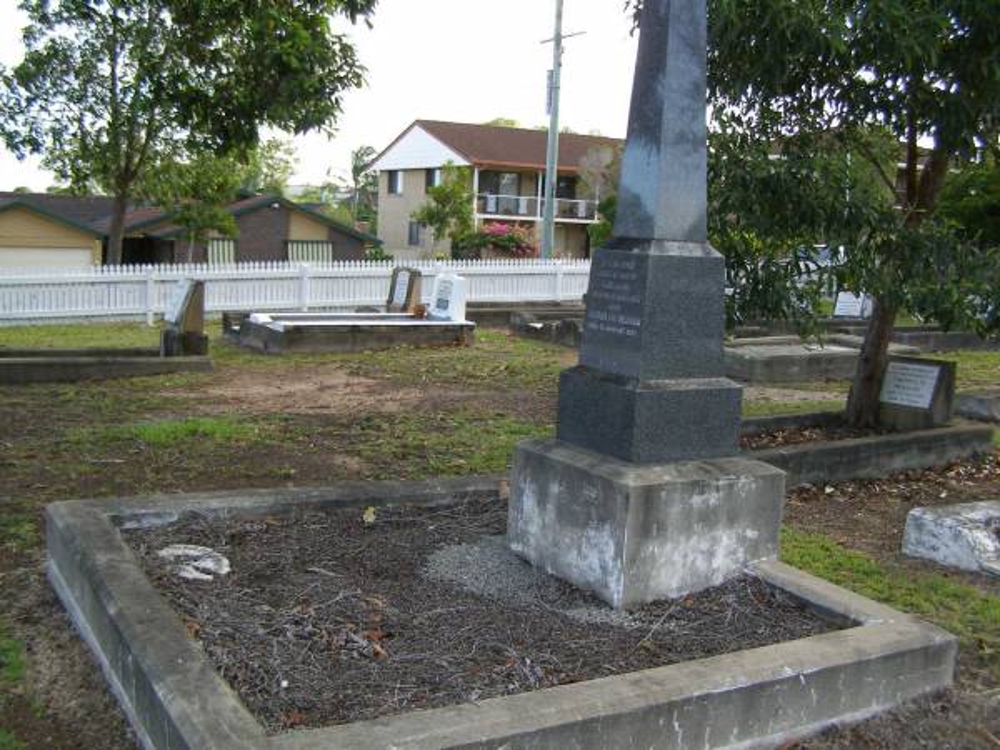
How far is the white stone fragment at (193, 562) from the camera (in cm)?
486.7
